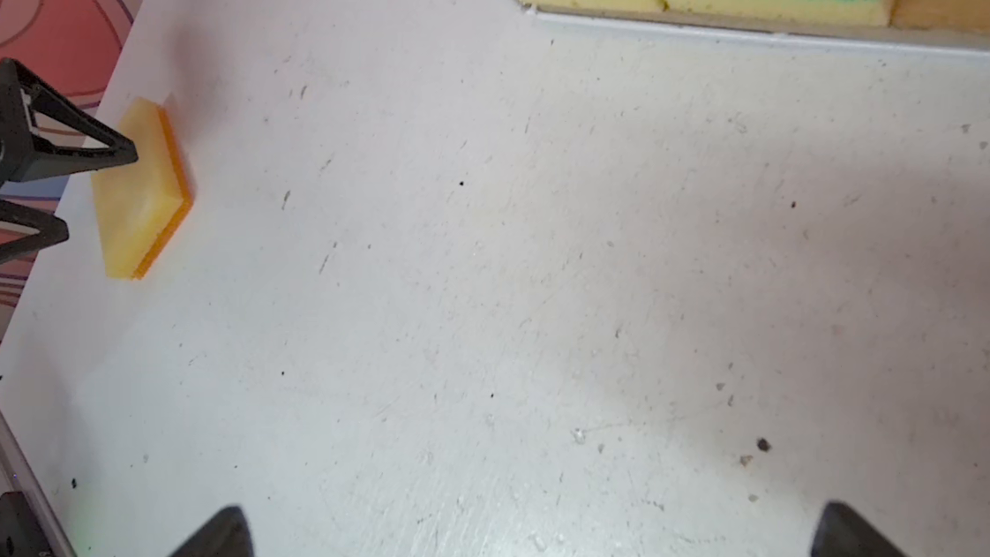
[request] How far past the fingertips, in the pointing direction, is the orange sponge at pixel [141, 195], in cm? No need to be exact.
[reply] 30
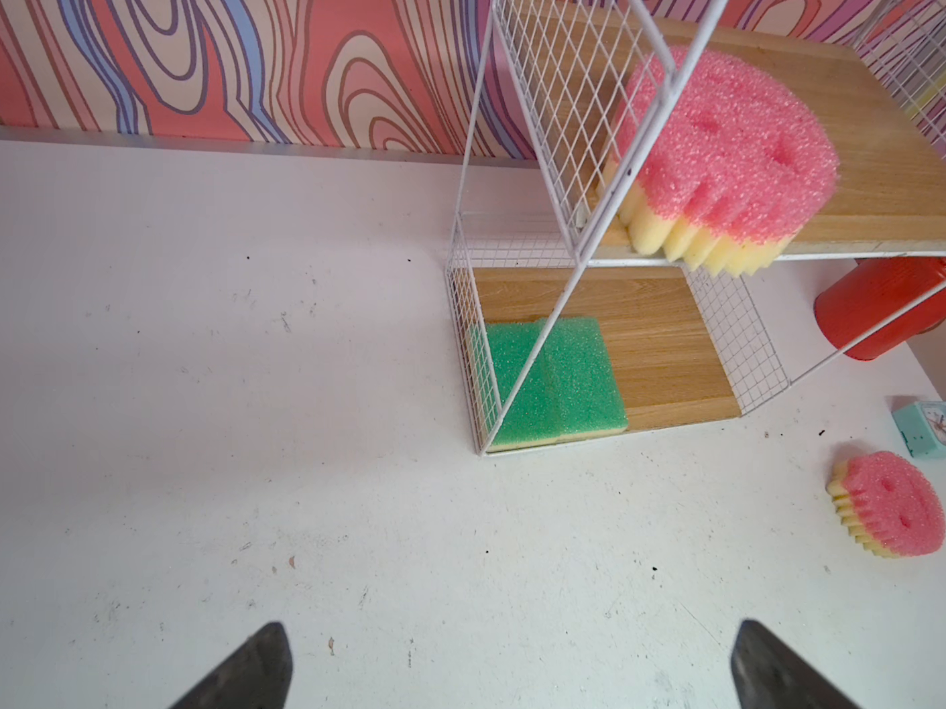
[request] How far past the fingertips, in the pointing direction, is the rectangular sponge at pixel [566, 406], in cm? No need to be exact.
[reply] 30
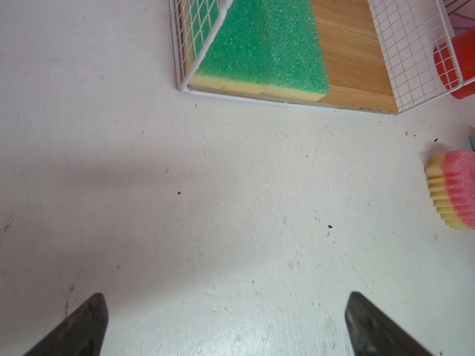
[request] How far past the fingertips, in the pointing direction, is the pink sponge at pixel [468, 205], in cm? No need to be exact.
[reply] 20
